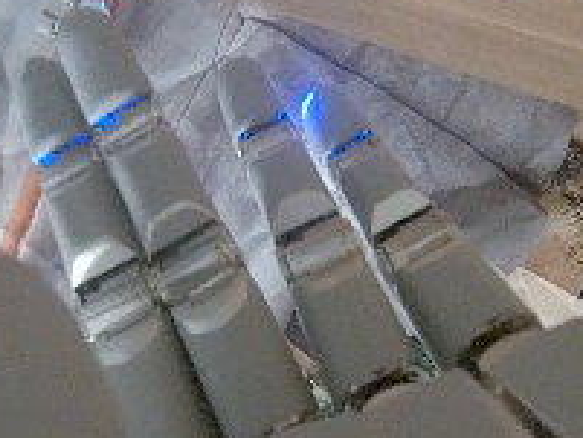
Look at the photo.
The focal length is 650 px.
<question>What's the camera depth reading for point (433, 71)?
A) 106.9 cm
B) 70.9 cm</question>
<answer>B</answer>
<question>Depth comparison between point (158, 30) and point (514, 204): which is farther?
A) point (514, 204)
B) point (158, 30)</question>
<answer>B</answer>
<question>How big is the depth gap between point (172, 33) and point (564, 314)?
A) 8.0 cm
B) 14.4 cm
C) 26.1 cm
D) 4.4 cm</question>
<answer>C</answer>
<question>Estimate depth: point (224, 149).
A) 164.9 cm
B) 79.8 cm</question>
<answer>B</answer>
